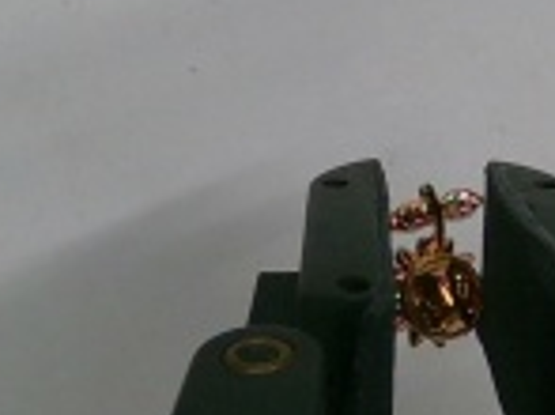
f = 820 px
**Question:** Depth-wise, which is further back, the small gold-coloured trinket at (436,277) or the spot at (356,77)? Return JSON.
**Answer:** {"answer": "spot at (356,77)"}

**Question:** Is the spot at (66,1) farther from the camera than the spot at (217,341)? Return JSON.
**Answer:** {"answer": true}

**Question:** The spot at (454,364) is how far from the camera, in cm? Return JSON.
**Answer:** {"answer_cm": 14.2}

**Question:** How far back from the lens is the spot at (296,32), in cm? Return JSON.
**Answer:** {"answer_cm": 15.6}

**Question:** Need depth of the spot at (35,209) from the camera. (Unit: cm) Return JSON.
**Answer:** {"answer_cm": 13.6}

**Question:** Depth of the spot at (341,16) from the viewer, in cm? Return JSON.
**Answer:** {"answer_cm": 16.0}

